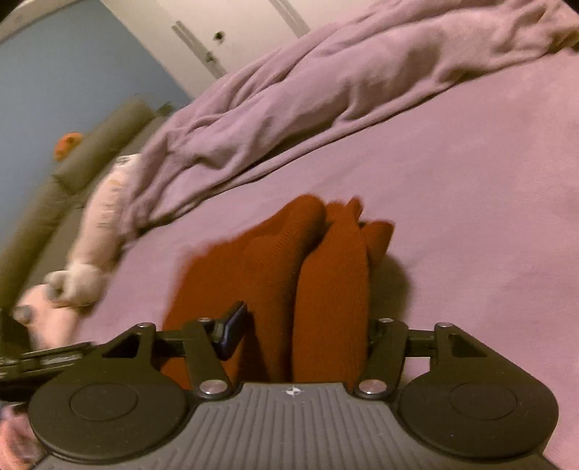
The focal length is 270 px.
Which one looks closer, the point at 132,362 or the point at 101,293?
the point at 132,362

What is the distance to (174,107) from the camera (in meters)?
2.004

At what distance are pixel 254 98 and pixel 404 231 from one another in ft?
1.504

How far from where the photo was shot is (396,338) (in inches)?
3.10

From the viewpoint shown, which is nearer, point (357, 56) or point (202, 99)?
point (357, 56)

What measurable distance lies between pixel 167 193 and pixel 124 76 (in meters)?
1.891

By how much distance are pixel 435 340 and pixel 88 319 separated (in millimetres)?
976

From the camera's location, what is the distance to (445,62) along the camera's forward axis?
0.965 feet

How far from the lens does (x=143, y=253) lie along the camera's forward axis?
665 mm

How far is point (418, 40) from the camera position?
29.2 centimetres

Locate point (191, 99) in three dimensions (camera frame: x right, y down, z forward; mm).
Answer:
(-964, -1378, 2173)

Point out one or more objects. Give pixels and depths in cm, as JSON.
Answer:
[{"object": "pale soft toy", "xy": [91, 246], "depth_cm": 72.4}]

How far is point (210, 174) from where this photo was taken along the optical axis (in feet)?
1.883

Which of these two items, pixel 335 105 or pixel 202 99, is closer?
pixel 335 105

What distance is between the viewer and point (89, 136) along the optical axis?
3.965 feet

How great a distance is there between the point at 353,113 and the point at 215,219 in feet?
1.012

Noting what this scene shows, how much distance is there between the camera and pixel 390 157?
0.976ft

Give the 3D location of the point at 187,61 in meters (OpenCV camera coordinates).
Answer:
(-0.930, -1.624, 1.854)
